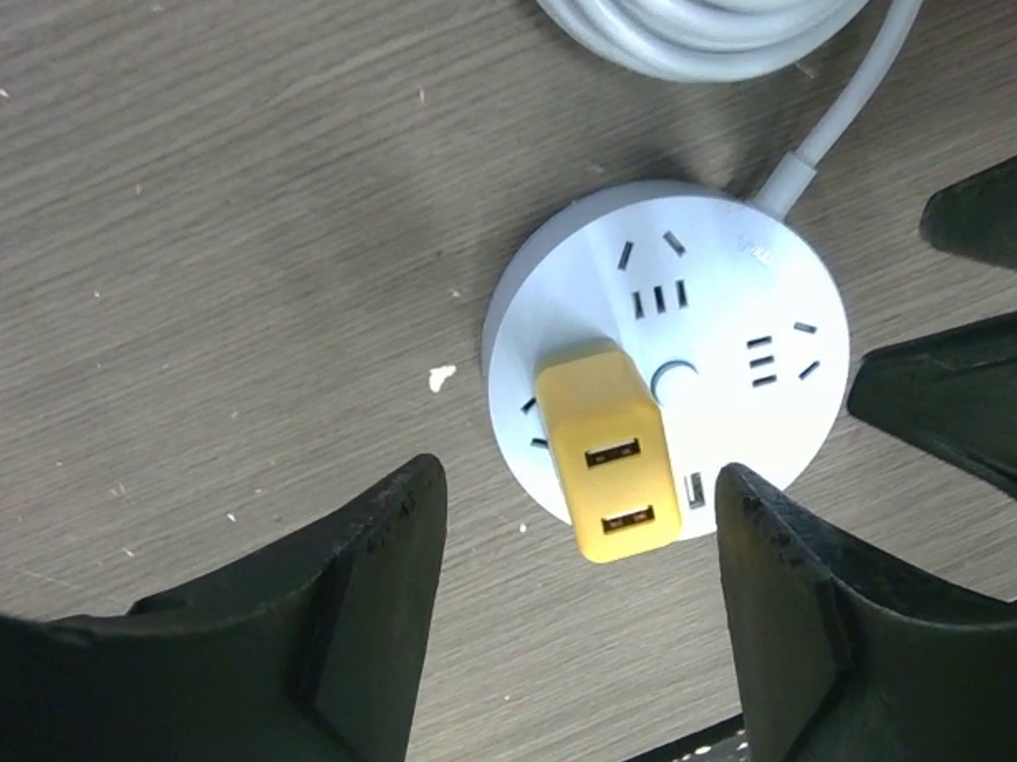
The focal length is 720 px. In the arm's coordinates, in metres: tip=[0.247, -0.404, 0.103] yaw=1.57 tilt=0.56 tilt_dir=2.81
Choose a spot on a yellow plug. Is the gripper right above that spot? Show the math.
Yellow plug: pixel (607, 436)
Where the gripper would land: (568, 452)
Offset right in the image ~ 0.008 m
Offset up in the image ~ 0.003 m
Image right, in the arm's axes = (cos(yaw), sin(yaw)) = (cos(1.57), sin(1.57)) = (0.001, 1.000)
Image up, in the arm's axes = (-sin(yaw), cos(yaw)) = (-1.000, 0.001)
Move = offset right * image right + offset up * image up = 0.008 * (0.001, 1.000) + 0.003 * (-1.000, 0.001) = (-0.003, 0.008) m
Goal = tip + move = (0.247, -0.404) + (-0.003, 0.008) = (0.244, -0.396) m
Length of the move = sqrt((-0.003)**2 + 0.008**2) = 0.009 m
Lined up (within 0.02 m)? 0.009 < 0.02, so yes
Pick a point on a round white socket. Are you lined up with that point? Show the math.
Round white socket: pixel (665, 270)
Where the gripper would land: (568, 452)
Offset right in the image ~ 0.034 m
Offset up in the image ~ 0.031 m
Image right, in the arm's axes = (cos(yaw), sin(yaw)) = (cos(1.57), sin(1.57)) = (0.001, 1.000)
Image up, in the arm's axes = (-sin(yaw), cos(yaw)) = (-1.000, 0.001)
Move = offset right * image right + offset up * image up = 0.034 * (0.001, 1.000) + 0.031 * (-1.000, 0.001) = (-0.031, 0.034) m
Goal = tip + move = (0.247, -0.404) + (-0.031, 0.034) = (0.216, -0.370) m
Length of the move = sqrt((-0.031)**2 + 0.034**2) = 0.046 m
Lined up (within 0.02 m)? 0.046 >= 0.02, so no
